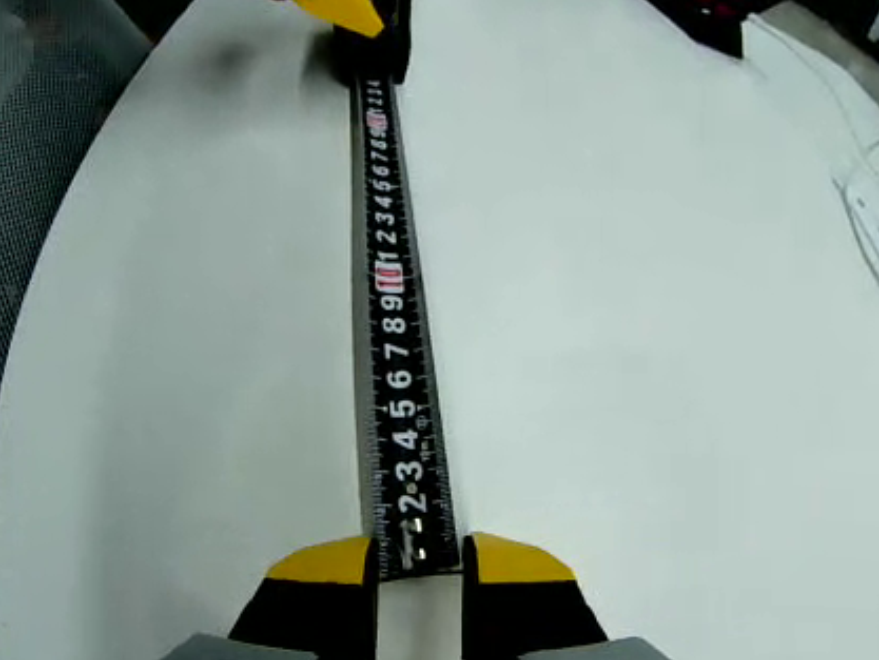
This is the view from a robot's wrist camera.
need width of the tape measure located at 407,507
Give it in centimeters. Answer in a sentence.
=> The estimated width of the tape measure located at 407,507 is 2.4 centimeters.
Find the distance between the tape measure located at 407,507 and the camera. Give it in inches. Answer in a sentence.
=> In this image, the depth of the tape measure located at 407,507 is roughly 4.6 inches.
